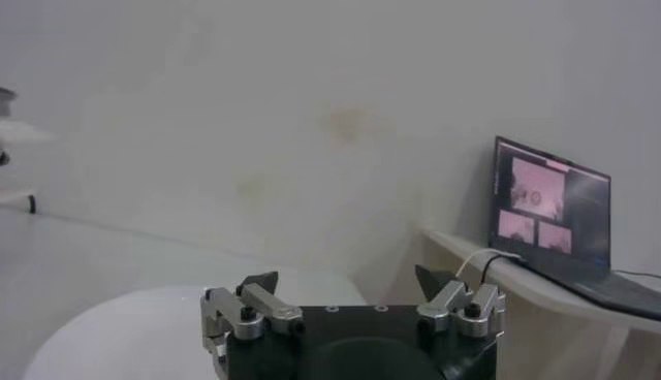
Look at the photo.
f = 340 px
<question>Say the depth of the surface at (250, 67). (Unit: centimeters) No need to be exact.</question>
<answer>66 centimeters</answer>
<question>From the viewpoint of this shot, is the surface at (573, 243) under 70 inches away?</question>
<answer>yes</answer>
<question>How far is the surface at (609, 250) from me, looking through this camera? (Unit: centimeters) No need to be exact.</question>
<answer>84 centimeters</answer>
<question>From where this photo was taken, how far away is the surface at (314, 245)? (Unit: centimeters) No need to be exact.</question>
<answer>75 centimeters</answer>
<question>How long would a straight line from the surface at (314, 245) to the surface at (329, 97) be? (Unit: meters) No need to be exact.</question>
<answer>0.32 meters</answer>
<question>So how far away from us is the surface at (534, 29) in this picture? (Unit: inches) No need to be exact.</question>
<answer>32 inches</answer>
